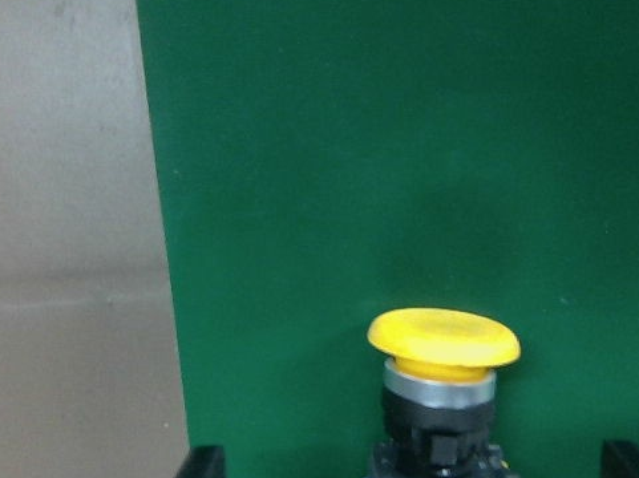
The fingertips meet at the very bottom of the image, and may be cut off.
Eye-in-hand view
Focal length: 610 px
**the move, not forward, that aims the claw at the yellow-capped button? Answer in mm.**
6 right; 32 up

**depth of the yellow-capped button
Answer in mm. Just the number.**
153

